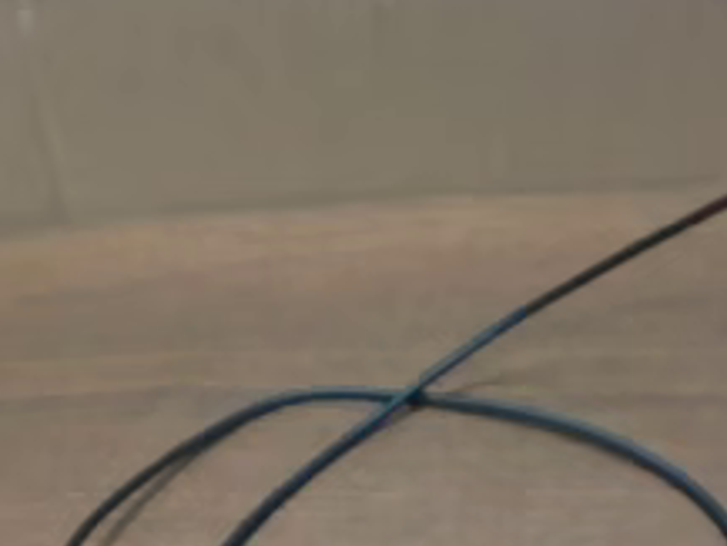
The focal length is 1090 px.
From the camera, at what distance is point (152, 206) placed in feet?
1.947

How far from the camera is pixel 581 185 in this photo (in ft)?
1.921

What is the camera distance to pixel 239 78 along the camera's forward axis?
558 mm

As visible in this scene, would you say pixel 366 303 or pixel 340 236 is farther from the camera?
pixel 340 236

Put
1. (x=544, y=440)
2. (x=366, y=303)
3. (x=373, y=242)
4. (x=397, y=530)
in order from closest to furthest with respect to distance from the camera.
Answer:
(x=397, y=530) → (x=544, y=440) → (x=366, y=303) → (x=373, y=242)

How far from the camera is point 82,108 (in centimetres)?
56.6

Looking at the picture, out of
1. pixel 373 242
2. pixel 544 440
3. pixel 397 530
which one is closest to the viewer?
pixel 397 530

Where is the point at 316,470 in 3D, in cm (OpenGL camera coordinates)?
(-1.9, -7.5, -41.0)

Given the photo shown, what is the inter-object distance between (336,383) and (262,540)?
0.094m

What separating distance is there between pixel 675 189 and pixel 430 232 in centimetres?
12.4

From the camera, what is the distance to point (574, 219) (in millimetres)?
559

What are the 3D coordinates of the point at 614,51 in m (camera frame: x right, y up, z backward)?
(0.115, 0.102, -0.550)

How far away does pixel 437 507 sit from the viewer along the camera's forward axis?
392 millimetres

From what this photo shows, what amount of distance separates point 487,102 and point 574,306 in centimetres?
12.4

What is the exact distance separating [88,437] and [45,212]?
0.202 metres

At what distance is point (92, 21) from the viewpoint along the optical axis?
0.544m

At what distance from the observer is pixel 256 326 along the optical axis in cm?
49.9

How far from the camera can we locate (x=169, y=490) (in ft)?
1.334

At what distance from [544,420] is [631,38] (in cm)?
21.1

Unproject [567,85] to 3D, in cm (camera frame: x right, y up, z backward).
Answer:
(9.5, 8.9, -55.9)

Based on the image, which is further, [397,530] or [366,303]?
[366,303]

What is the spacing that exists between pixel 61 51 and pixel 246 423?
9.17 inches
